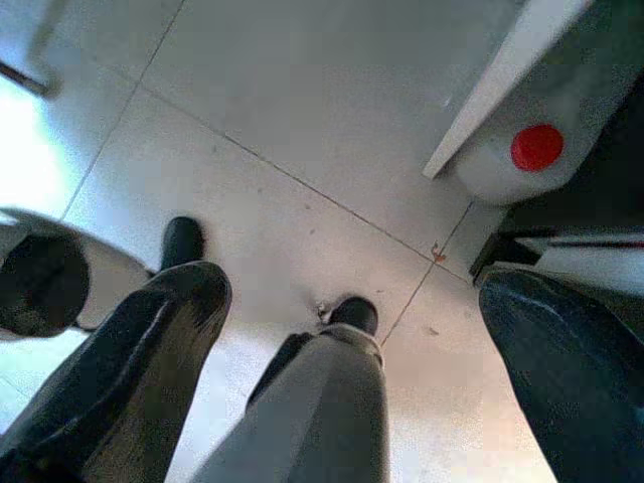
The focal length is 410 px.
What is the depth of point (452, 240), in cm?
59.2
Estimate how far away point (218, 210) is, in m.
0.644
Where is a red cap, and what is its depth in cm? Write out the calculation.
Location: (524, 156)
Edge pixels: (510, 153), (563, 142)
Size in pixels = √((563 - 510)² + (153 - 142)²) = 54 px
Physical size ≈ 5.6 cm
Depth = focal length · physical size / size in pixels = 410 · 5.6 / 54 = 42.5 cm
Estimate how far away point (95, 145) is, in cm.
66.6
